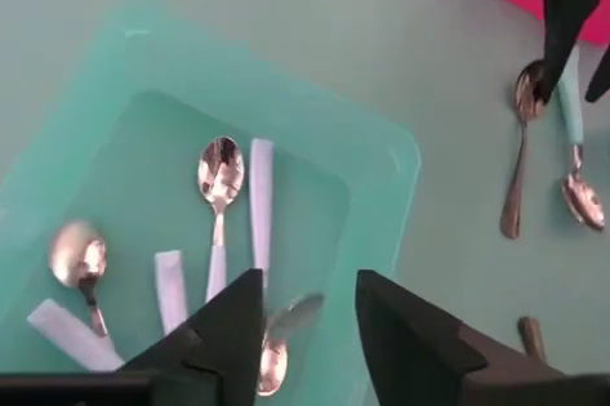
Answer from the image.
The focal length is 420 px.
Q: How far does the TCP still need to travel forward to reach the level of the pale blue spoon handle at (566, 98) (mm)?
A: 304 millimetres.
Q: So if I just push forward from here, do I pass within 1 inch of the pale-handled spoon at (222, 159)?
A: No.
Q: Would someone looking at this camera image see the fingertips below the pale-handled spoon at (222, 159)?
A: Yes.
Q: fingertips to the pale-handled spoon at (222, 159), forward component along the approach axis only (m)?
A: 0.169 metres.
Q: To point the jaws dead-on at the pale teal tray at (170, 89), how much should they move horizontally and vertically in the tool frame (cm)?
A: Left: 7.9 centimetres / up: 3.9 centimetres.
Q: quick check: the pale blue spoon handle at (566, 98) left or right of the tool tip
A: Right.
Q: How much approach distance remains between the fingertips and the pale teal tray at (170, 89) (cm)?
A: 19.3 centimetres.
